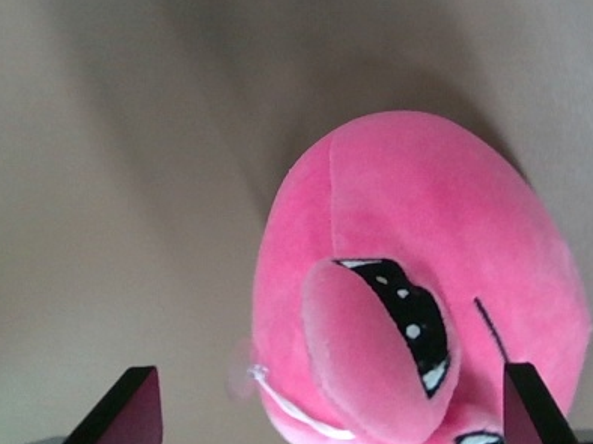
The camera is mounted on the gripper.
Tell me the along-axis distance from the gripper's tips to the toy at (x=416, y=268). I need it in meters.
0.051

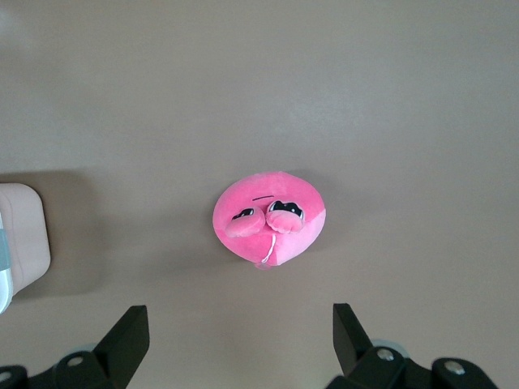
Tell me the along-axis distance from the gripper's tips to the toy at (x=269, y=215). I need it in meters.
0.275

